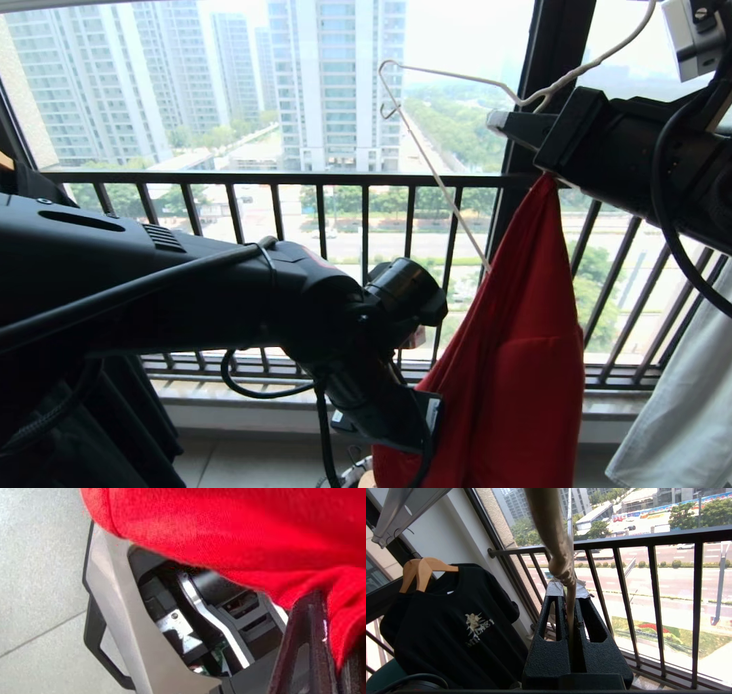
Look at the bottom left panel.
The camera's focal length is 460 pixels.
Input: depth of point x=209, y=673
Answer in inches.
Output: Somewhere near 39.7 in.
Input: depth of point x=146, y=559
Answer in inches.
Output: Somewhere near 34.3 in.
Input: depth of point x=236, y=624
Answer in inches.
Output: Somewhere near 35.5 in.
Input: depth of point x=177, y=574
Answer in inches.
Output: Somewhere near 37.1 in.
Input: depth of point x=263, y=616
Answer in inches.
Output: Somewhere near 34.5 in.
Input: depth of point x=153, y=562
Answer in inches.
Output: Somewhere near 34.6 in.
